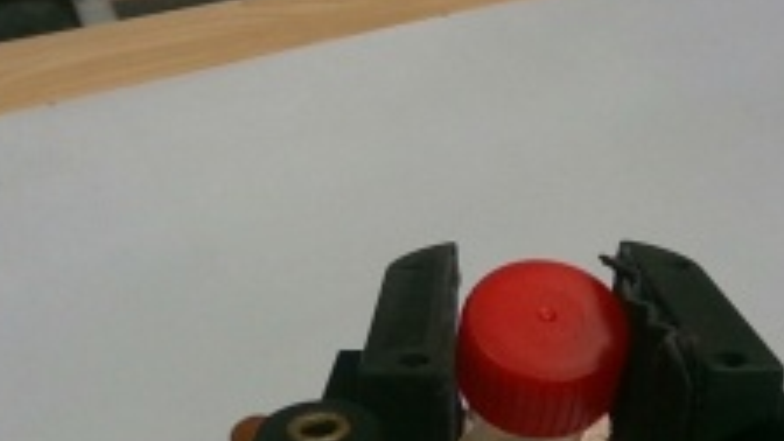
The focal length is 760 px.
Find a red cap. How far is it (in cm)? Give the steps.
Location: (540, 344)
Opposite edges: (523, 435), (558, 264)
Apparent span = sqrt((558 - 523)^2 + (435 - 264)^2) = 175 px
Physical span ≈ 2.0 cm
Distance = focal length * physical span / apparent span = 760 * 2.0 / 175 = 8.7 cm
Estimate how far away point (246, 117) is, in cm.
33.4
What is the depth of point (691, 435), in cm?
7.3
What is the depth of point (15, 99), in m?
0.36
